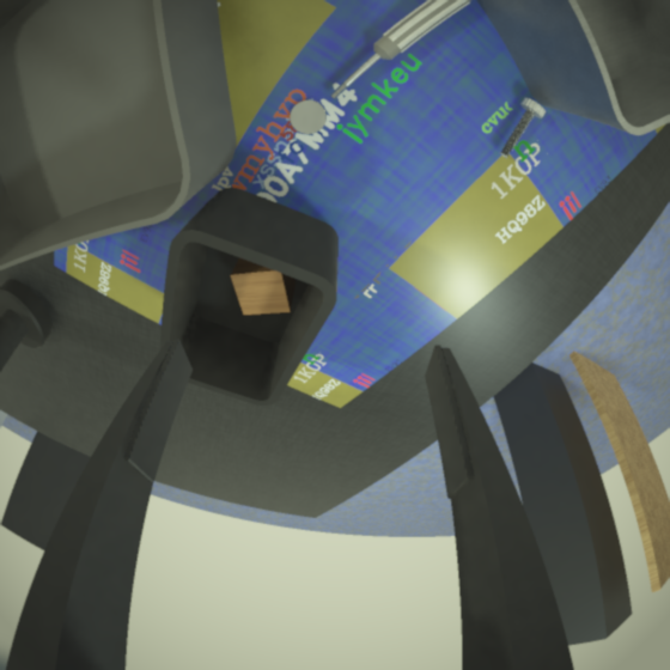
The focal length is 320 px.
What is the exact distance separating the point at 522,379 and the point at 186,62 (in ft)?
5.25

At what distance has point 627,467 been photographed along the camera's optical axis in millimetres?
799

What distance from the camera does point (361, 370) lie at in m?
0.29

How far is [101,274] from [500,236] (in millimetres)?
316

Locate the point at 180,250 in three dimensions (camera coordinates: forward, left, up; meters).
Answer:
(0.138, 0.075, 0.041)

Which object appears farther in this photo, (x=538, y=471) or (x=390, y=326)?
(x=538, y=471)

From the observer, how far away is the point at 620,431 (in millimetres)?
948

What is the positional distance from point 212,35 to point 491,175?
0.582 ft

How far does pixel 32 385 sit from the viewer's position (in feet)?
1.20

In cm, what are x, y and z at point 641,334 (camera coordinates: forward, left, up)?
(116.5, -167.6, 0.3)

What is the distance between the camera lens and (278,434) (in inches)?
15.35

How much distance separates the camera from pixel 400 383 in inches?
12.13

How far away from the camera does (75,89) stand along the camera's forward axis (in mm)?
111

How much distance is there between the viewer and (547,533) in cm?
88.4

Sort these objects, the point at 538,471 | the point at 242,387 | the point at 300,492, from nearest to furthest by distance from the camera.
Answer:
the point at 242,387 < the point at 300,492 < the point at 538,471

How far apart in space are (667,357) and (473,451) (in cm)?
251.0

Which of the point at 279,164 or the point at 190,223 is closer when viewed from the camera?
the point at 190,223
